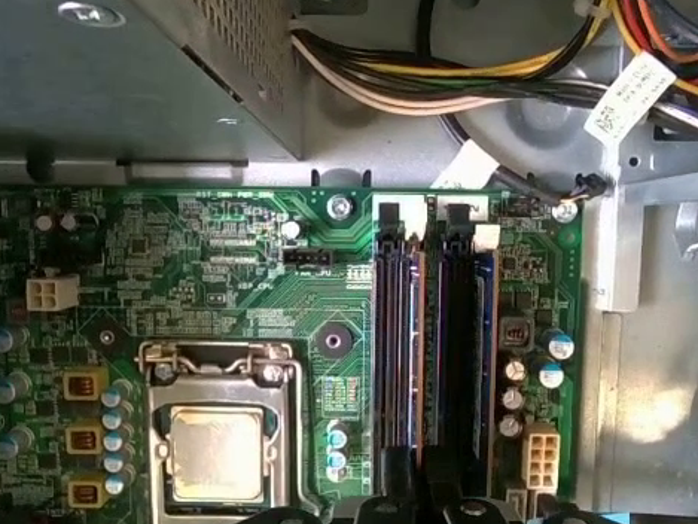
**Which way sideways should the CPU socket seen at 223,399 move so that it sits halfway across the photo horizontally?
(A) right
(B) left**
A

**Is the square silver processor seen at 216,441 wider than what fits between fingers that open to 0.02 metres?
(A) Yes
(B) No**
A

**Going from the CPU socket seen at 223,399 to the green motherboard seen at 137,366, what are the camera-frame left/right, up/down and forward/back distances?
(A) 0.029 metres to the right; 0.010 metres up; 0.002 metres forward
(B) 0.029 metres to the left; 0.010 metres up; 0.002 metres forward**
B

